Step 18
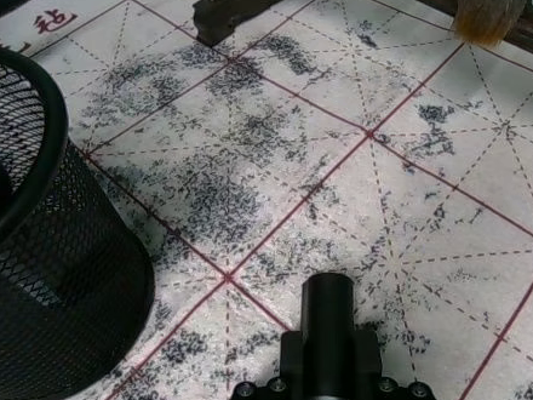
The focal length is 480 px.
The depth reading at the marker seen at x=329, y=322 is 16.0 cm.
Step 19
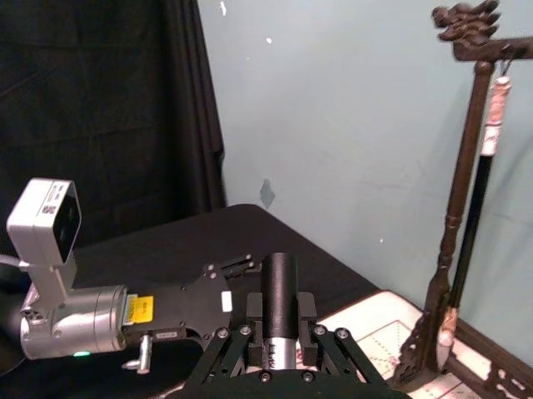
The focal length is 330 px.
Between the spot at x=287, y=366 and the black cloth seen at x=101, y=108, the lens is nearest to the spot at x=287, y=366.
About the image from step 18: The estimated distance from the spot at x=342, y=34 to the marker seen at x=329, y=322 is 18.3 cm.
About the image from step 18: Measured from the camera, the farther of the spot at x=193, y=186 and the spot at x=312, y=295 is the spot at x=193, y=186.
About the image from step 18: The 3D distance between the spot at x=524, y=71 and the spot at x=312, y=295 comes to 18.2 cm.
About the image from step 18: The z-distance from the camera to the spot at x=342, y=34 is 27.7 cm.
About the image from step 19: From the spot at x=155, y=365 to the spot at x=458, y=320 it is 33.4 cm.
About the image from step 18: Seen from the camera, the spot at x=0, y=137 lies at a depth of 17.5 cm.
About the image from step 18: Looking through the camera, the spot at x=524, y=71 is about 24.9 cm away.
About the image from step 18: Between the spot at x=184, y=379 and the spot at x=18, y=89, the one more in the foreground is the spot at x=18, y=89.
